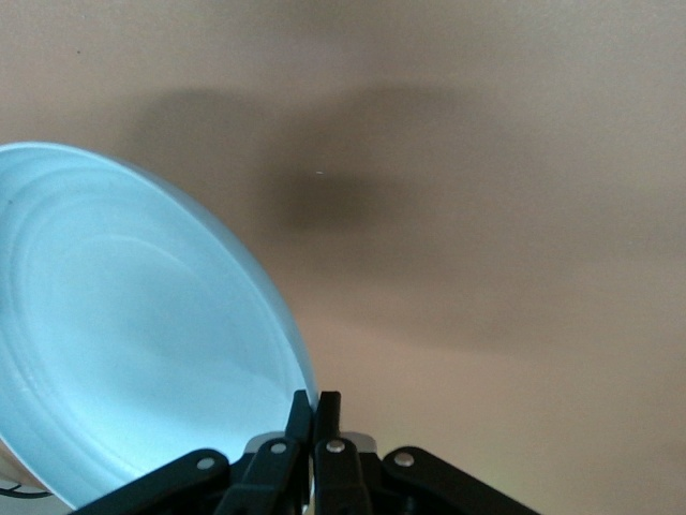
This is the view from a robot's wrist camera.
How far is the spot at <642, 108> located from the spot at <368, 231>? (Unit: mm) 175
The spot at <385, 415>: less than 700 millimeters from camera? yep
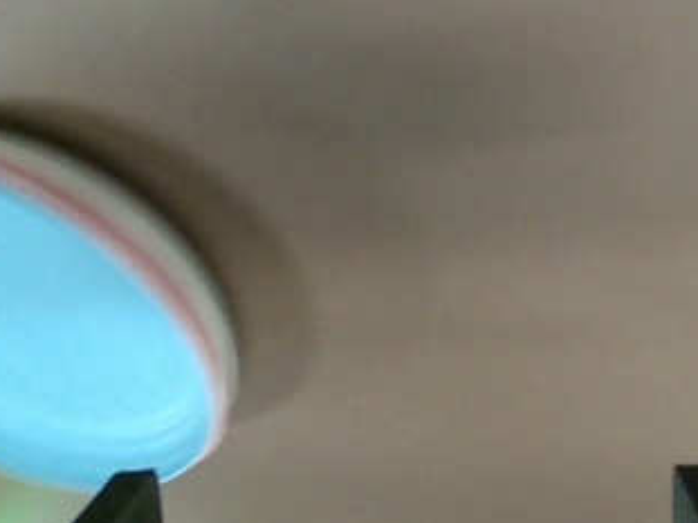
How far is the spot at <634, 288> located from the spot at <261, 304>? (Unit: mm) 168
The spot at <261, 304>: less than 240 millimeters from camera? nope
